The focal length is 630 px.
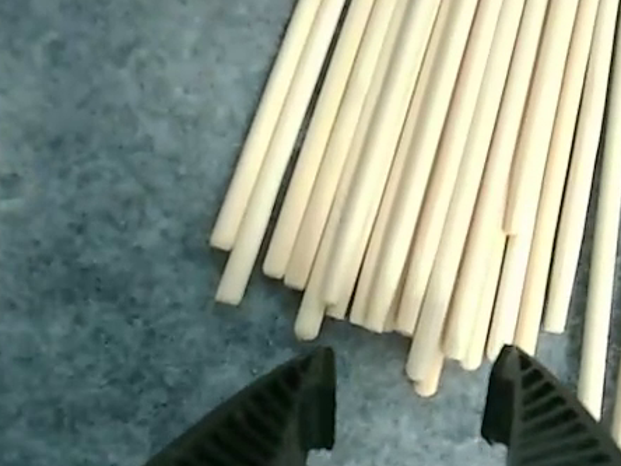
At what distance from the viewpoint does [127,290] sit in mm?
162

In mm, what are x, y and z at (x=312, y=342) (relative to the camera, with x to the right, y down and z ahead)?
(1, 28, 161)

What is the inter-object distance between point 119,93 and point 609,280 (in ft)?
0.469

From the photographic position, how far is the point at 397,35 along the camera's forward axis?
0.597ft

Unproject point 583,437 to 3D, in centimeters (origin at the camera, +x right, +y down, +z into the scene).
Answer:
(4.3, 3.2, 9.6)

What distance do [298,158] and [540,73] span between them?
7.5 cm

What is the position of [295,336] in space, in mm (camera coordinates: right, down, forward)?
(-4, 26, 161)

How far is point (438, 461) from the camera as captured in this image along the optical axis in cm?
15.3

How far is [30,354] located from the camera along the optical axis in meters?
0.156

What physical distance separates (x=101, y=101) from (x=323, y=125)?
0.060m

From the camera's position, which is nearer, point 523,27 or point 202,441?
point 202,441

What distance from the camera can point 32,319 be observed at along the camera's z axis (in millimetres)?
159

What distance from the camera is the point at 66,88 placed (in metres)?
0.177

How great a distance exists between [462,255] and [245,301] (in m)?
0.058

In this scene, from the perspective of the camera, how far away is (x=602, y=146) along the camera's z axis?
181 mm

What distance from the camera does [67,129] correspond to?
174mm

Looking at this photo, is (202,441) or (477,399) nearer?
(202,441)

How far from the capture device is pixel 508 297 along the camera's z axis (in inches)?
6.34

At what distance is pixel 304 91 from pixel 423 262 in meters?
0.058

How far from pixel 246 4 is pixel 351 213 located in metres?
0.073

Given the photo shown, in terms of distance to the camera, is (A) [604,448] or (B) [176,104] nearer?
(A) [604,448]
